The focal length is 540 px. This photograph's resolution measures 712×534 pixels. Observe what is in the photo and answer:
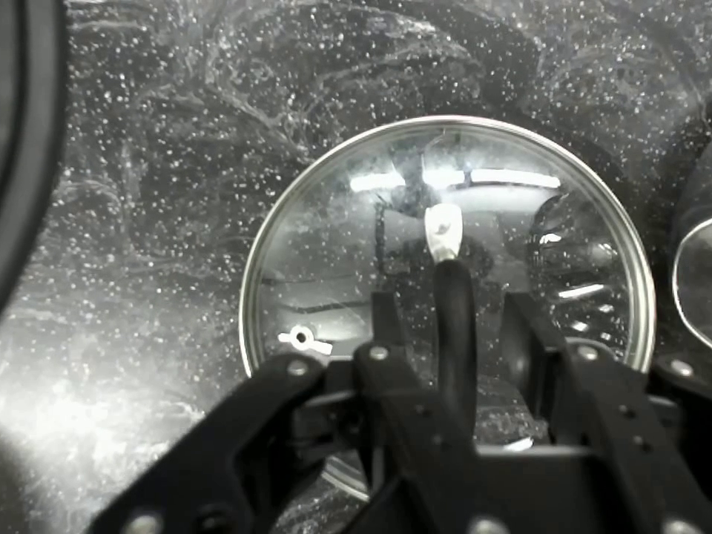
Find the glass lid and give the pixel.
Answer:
(337,252)

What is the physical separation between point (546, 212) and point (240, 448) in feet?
0.569

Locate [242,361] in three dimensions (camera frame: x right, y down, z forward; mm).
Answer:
(-51, 43, 245)

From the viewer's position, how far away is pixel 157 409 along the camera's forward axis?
251 millimetres

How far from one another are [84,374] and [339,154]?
0.511 feet

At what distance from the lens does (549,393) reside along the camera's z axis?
5.37 inches

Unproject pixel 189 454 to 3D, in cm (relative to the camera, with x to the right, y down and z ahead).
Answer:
(-2.8, 3.2, 9.1)

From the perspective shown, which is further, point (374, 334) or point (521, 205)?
point (521, 205)

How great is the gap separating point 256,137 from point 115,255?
0.083 m

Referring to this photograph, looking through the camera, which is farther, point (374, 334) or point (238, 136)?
point (238, 136)

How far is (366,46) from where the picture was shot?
0.220 meters

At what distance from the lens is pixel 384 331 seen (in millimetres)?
139

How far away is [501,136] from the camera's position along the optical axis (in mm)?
222

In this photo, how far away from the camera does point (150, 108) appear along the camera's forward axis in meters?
0.230

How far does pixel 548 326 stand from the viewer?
14.3 cm

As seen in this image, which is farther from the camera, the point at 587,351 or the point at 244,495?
the point at 587,351

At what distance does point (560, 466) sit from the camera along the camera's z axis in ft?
0.305

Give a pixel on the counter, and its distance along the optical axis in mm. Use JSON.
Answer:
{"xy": [130, 245], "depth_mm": 240}

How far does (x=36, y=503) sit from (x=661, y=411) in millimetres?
280
